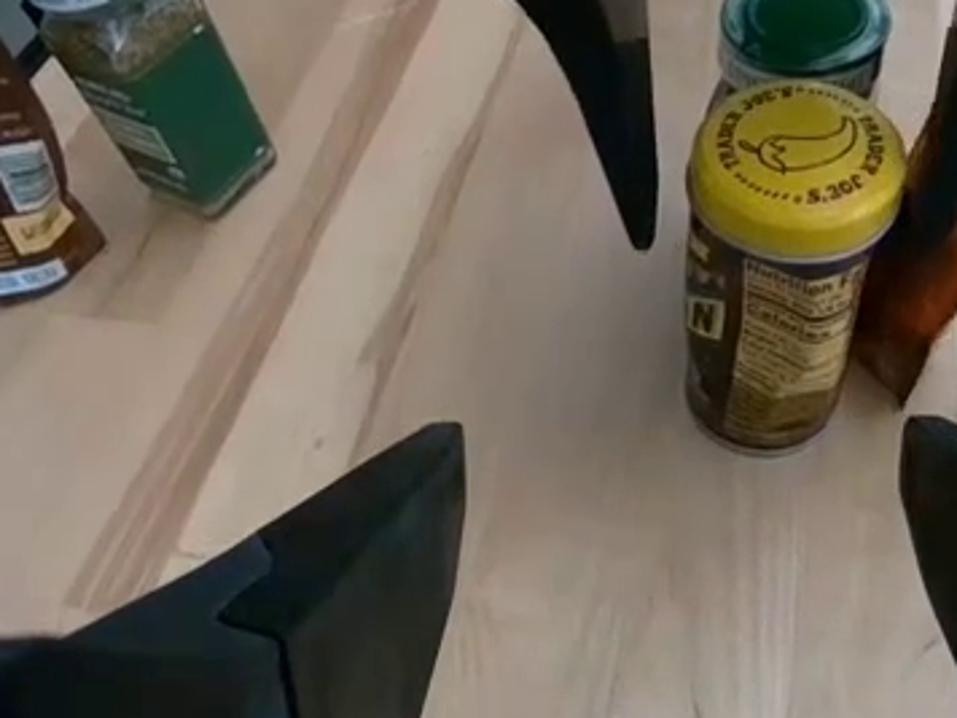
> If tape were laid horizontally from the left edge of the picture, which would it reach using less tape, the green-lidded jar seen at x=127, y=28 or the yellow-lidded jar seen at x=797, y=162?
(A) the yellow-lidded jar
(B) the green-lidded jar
B
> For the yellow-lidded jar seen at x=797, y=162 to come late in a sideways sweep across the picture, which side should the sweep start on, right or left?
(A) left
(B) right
A
